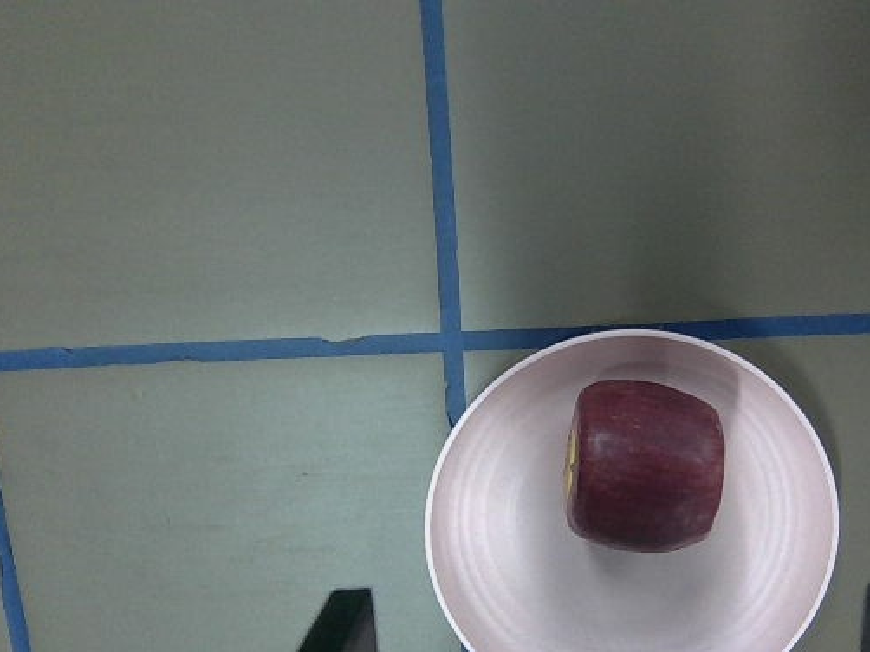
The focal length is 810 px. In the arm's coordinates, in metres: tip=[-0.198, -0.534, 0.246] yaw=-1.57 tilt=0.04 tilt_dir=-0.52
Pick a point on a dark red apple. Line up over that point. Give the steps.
Dark red apple: at (645, 446)
Where the gripper would land: (588, 433)
Gap right in the picture ≈ 0.023 m
Gap up in the picture ≈ -0.005 m
Picture right, in the arm's axes = (cos(yaw), sin(yaw)) = (cos(-1.57), sin(-1.57)) = (0.001, -1.000)
Picture up, in the arm's axes = (-sin(yaw), cos(yaw)) = (1.000, 0.001)
Move = gap right × picture right + gap up × picture up = 0.023 × (0.001, -1.000) + (-0.005) × (1.000, 0.001) = (-0.005, -0.023) m
Goal = tip + move = (-0.198, -0.534) + (-0.005, -0.023) = (-0.203, -0.557) m
Length of the move = √((-0.005)² + (-0.023)²) = 0.024 m
Lined up to begin with (within 0.02 m)? 0.024 ≥ 0.02, so no
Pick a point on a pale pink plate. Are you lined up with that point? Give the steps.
Pale pink plate: at (603, 633)
Where the gripper would land: (588, 433)
Gap right in the picture ≈ 0.009 m
Gap up in the picture ≈ -0.120 m
Picture right, in the arm's axes = (cos(yaw), sin(yaw)) = (cos(-1.57), sin(-1.57)) = (0.001, -1.000)
Picture up, in the arm's axes = (-sin(yaw), cos(yaw)) = (1.000, 0.001)
Move = gap right × picture right + gap up × picture up = 0.009 × (0.001, -1.000) + (-0.120) × (1.000, 0.001) = (-0.120, -0.009) m
Goal = tip + move = (-0.198, -0.534) + (-0.120, -0.009) = (-0.318, -0.543) m
Length of the move = √((-0.120)² + (-0.009)²) = 0.120 m
Lined up (within 0.02 m)? 0.120 ≥ 0.02, so no
